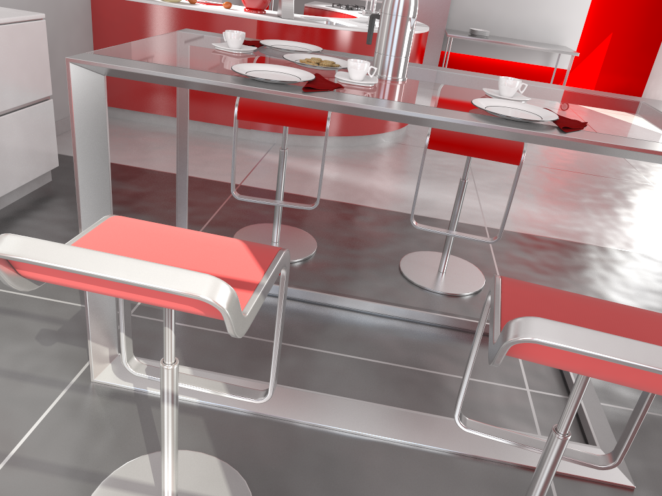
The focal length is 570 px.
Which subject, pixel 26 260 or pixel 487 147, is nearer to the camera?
pixel 26 260

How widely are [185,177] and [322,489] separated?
1.28 meters

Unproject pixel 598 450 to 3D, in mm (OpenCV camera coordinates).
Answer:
(827, 626, 1770)

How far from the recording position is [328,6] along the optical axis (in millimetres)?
5537

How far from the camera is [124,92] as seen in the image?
14.1ft

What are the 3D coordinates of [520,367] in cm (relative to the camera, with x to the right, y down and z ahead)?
(72, 46, 218)

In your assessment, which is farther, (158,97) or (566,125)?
(158,97)

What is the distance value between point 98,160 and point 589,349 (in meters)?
1.30

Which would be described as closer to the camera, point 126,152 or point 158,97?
point 126,152

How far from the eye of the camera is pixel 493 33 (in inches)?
293

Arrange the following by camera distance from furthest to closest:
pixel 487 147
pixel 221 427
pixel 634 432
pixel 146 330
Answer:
pixel 487 147 → pixel 146 330 → pixel 221 427 → pixel 634 432

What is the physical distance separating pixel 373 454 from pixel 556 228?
2322 millimetres

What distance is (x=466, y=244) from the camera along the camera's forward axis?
3.13m

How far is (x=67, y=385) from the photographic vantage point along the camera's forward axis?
1800mm

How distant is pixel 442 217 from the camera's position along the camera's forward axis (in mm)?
3443

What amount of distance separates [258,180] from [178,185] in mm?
1366

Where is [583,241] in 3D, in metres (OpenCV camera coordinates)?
(1.49, -0.04, 3.39)

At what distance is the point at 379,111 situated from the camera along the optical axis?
1.33 metres

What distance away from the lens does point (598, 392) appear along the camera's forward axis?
6.90ft

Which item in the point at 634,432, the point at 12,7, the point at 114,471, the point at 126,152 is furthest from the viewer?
the point at 126,152

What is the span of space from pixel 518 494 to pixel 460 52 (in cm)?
690

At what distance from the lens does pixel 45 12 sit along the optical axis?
356 centimetres

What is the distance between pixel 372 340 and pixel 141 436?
3.04 feet
